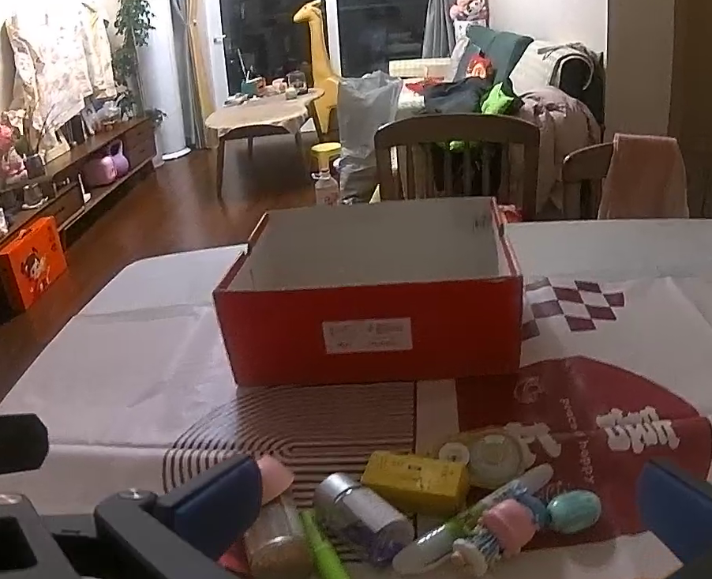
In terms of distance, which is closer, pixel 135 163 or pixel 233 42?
pixel 135 163

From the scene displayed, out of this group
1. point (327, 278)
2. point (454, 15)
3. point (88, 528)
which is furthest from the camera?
point (454, 15)

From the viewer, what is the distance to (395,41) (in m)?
4.79

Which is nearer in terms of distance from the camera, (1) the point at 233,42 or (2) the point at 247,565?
(2) the point at 247,565

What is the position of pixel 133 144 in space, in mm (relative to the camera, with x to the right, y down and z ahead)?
(-1742, -1114, 4217)

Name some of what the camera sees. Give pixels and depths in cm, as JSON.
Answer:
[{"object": "yellow box", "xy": [415, 480], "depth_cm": 39.8}]

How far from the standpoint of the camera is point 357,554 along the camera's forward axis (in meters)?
0.38

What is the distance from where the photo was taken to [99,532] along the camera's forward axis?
79mm

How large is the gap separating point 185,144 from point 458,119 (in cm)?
398.8

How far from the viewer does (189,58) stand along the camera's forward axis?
4739mm

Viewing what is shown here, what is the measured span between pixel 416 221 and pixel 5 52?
346.1 cm

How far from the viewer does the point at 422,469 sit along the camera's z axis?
405 mm

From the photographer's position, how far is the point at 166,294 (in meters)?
0.80

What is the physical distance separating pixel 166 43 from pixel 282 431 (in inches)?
193.71

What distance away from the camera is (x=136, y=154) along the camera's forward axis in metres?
4.27

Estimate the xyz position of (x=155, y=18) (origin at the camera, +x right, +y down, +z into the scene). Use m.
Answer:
(-1.770, -2.271, 4.411)

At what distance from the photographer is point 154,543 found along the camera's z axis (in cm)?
7.4

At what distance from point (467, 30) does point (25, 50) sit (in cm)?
335.0
